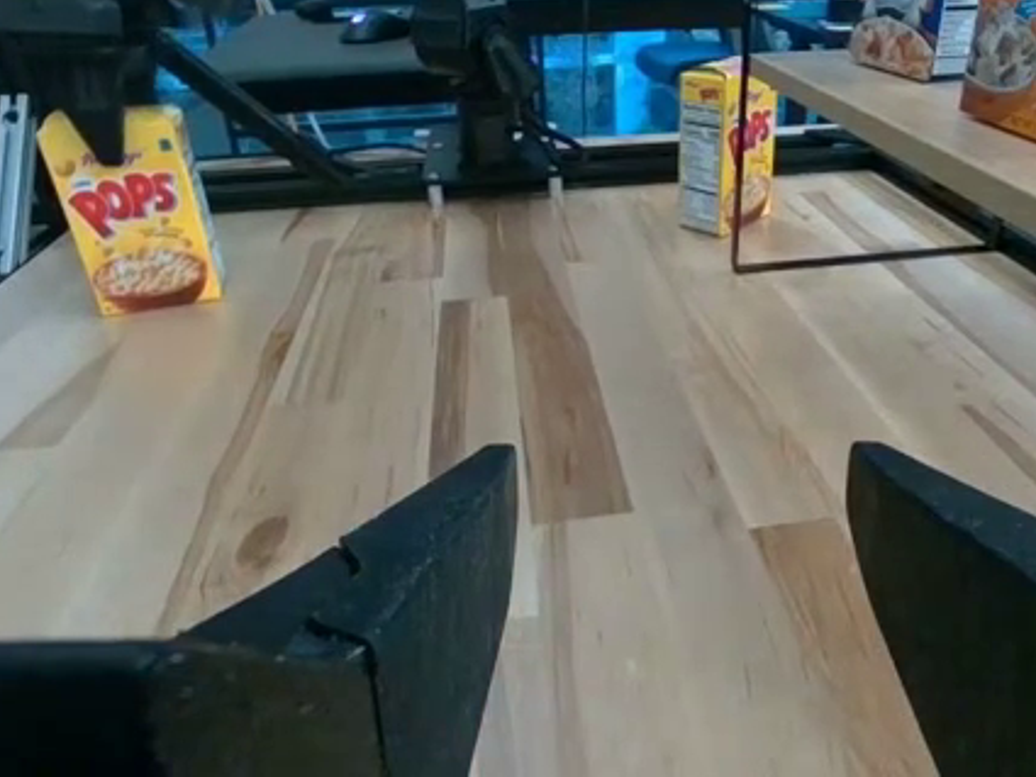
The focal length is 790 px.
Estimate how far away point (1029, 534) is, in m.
0.075
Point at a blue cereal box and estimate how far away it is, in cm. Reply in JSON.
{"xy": [925, 18], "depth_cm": 39.0}
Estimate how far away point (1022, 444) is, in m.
0.378
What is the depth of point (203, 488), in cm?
35.6
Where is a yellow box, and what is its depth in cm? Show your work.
Position in the image: (713, 135)
Edge pixels: (728, 59), (728, 230)
Size in pixels = 230 - 59 = 171 px
Real size: about 12.6 cm
Depth = focal length * real size / size in pixels = 790 * 12.6 / 171 = 58.2 cm
